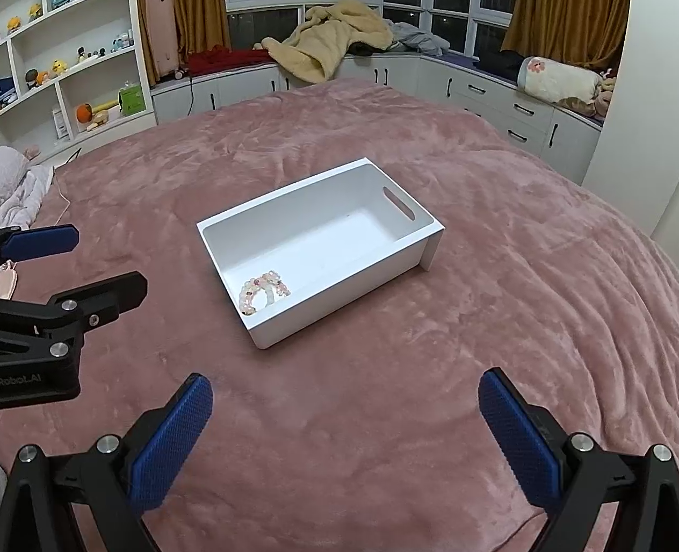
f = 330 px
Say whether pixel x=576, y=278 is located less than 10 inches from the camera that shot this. no
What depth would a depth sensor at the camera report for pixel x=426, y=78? 77.0 inches
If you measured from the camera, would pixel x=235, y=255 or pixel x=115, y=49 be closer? pixel x=235, y=255
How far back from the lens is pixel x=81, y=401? 13.4 inches
